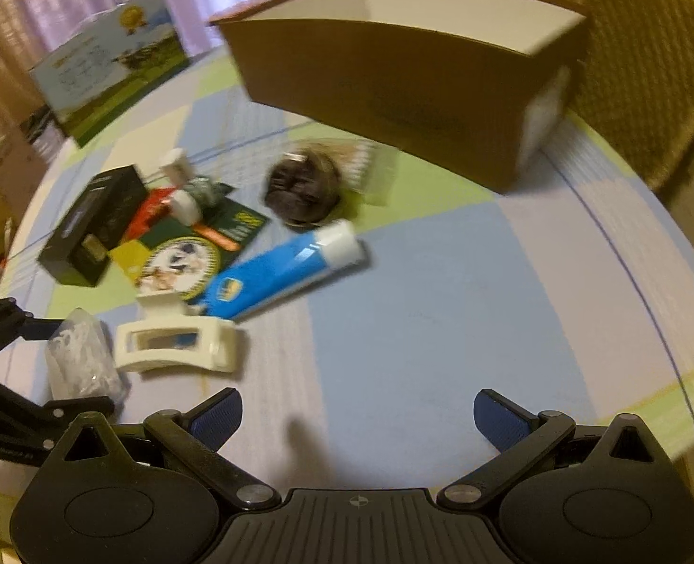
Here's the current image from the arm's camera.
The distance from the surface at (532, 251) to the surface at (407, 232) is 87 mm.
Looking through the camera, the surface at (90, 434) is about 66 mm away.
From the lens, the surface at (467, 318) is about 199 mm away.
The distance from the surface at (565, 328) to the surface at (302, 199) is 190 mm.
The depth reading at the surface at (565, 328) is 182 mm.
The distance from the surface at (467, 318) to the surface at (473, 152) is 125 mm.
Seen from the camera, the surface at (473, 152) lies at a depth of 237 mm.
